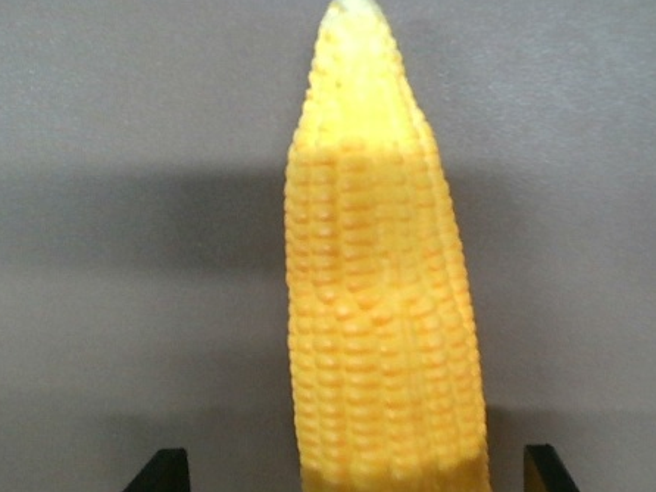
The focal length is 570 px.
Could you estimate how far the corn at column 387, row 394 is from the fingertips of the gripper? Estimated at 4.2 centimetres.
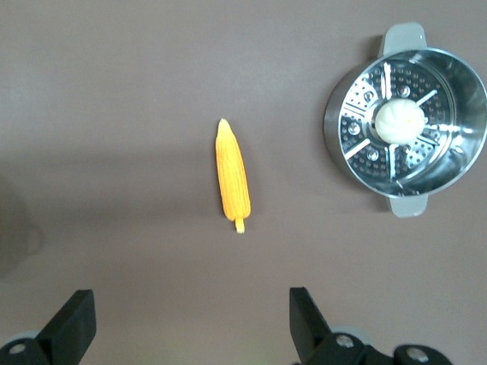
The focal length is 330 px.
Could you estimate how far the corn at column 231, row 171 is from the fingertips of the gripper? Estimated at 42.2 centimetres.
